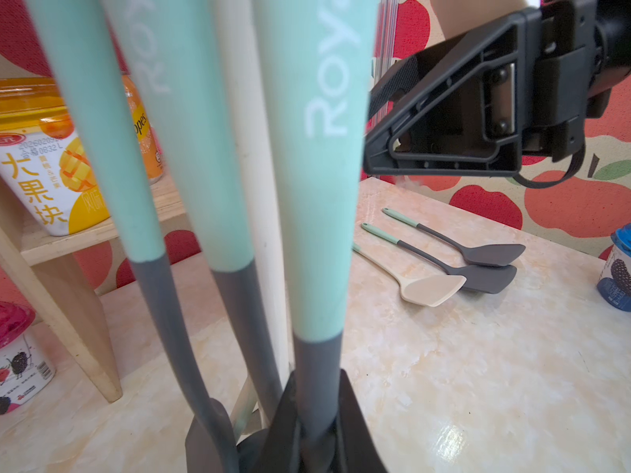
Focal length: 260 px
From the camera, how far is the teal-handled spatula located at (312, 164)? 1.6 inches.
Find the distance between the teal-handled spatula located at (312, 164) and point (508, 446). 15.4 inches.
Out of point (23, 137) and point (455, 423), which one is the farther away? Point (455, 423).
